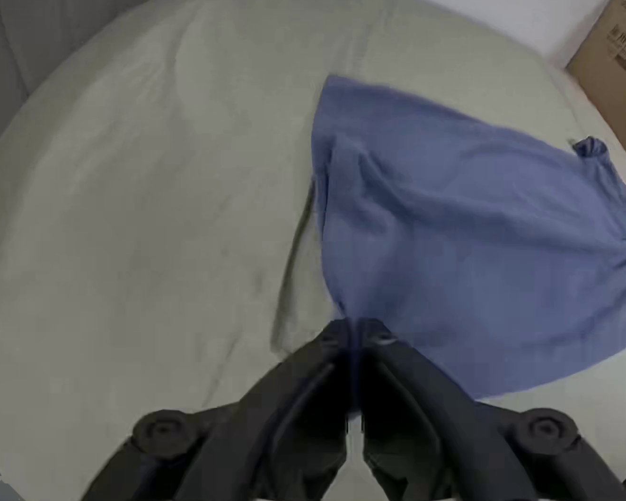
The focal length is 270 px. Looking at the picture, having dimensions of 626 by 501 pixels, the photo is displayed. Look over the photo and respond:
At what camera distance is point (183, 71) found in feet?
0.853

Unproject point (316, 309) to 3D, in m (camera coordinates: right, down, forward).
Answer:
(0.002, 0.039, 0.176)

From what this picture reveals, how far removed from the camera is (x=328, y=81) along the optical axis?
26.1 centimetres

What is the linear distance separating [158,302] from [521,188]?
349mm

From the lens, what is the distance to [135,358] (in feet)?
0.503

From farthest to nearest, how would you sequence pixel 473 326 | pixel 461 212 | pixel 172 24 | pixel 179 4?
pixel 179 4
pixel 172 24
pixel 461 212
pixel 473 326

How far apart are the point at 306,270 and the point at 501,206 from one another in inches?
7.28

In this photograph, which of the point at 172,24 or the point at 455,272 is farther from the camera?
the point at 172,24

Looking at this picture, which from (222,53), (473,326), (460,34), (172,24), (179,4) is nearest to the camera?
(473,326)

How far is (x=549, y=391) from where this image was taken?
0.151 metres

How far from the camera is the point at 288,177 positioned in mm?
212

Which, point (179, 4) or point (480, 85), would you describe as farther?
point (179, 4)

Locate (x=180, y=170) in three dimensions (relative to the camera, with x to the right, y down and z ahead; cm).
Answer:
(-11.5, -6.4, 20.7)

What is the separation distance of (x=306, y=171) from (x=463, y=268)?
150 millimetres

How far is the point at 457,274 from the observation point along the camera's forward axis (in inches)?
7.26

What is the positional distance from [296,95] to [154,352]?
10.46 inches

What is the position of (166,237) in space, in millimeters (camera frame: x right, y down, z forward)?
(-111, -7, 186)

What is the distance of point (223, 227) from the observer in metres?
0.192

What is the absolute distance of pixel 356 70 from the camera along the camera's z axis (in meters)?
0.284

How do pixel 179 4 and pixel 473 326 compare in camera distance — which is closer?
pixel 473 326

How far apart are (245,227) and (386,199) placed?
10.9 cm

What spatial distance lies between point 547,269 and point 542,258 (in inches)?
0.47

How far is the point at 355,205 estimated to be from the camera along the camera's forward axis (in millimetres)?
197
